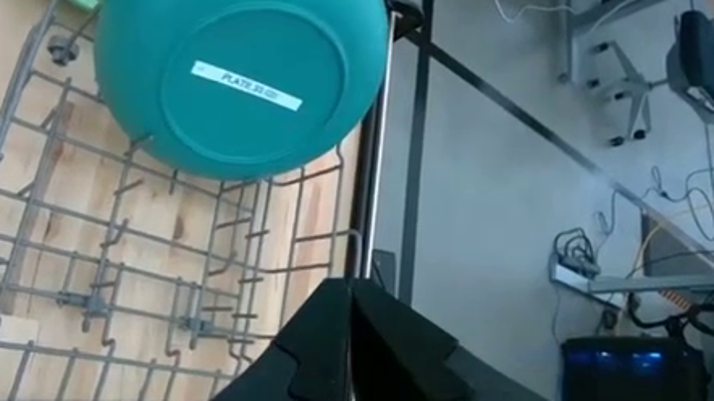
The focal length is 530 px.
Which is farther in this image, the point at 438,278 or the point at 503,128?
the point at 503,128

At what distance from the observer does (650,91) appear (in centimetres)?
378.4

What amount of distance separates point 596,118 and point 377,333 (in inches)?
138.11

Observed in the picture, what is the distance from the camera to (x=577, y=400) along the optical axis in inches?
96.23

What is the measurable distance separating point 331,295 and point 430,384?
33mm

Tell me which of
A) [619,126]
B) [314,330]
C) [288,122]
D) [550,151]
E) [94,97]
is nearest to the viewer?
[314,330]

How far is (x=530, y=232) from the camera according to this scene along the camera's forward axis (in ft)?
8.391

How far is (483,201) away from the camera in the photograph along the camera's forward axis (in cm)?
234.7

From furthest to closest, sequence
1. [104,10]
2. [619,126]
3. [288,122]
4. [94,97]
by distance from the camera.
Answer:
[619,126]
[94,97]
[288,122]
[104,10]

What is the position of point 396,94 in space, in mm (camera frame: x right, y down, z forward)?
(147, -412, 2069)

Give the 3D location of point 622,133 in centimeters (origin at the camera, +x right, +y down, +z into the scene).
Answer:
(164.9, -41.9, 346.3)

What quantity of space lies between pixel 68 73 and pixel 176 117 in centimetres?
18.2

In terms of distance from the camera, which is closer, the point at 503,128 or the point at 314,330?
the point at 314,330

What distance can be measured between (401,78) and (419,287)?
0.819 metres

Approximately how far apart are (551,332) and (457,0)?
1602 millimetres

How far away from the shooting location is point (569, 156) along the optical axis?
9.678ft

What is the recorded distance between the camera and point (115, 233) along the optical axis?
0.464m

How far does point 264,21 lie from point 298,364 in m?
0.311

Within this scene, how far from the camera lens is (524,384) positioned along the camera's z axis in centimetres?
232.0

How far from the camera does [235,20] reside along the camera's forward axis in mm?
331

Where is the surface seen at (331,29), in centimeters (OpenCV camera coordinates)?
(-1.8, -11.7, 36.1)

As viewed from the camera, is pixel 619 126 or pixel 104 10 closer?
pixel 104 10

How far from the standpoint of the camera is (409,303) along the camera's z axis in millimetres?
1918
